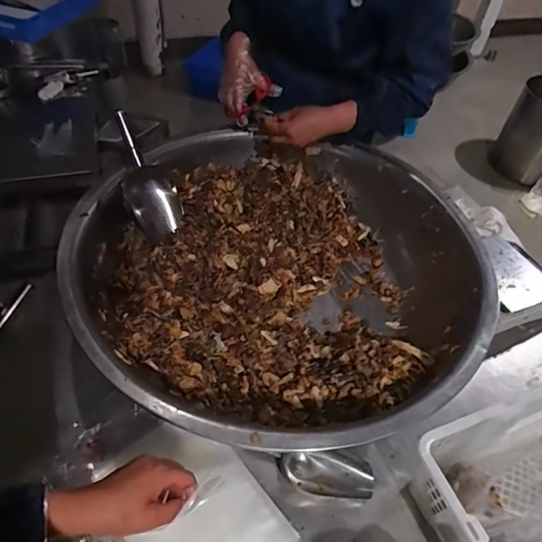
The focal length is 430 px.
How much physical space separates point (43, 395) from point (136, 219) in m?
1.046

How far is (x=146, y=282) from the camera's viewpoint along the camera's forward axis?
808 millimetres

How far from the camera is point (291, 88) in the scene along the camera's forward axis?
1.004 metres

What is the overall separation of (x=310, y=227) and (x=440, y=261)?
292 mm

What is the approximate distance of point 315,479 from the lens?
2.252ft

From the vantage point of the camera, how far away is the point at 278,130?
86.6 cm

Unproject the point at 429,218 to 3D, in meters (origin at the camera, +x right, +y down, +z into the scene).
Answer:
(0.334, -0.111, 0.914)

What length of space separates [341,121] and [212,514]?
2.392 feet

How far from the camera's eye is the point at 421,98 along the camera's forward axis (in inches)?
34.36

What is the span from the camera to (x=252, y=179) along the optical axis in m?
1.007

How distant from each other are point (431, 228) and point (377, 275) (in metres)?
0.156

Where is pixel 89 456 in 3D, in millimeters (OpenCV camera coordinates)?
(-283, 289, 655)

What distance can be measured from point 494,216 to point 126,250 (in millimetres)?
855

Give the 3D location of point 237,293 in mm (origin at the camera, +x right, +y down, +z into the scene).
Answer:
(-69, 47, 876)

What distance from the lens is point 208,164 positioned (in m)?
1.014

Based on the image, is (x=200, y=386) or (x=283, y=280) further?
(x=283, y=280)

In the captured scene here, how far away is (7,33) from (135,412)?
2.377 m

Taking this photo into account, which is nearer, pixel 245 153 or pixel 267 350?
pixel 267 350

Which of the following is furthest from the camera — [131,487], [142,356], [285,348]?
[285,348]

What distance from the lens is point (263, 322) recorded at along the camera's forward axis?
850mm

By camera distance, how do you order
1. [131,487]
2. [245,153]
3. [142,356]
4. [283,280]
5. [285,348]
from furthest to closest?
[245,153] → [283,280] → [285,348] → [142,356] → [131,487]

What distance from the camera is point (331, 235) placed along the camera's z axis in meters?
1.026
